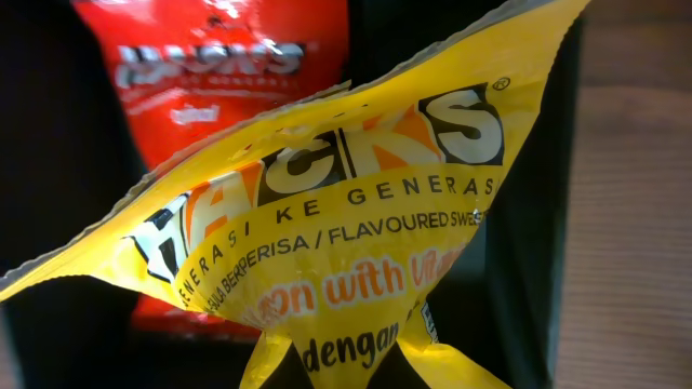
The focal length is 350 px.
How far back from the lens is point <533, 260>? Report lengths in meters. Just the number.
0.173
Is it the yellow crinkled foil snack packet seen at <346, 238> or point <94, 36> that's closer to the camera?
yellow crinkled foil snack packet seen at <346, 238>
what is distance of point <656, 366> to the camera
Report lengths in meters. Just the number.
0.178
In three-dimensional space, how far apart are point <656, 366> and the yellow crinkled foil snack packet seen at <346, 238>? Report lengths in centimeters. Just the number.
20.5
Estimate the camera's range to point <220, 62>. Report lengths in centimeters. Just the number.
14.1
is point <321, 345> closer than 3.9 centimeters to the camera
no
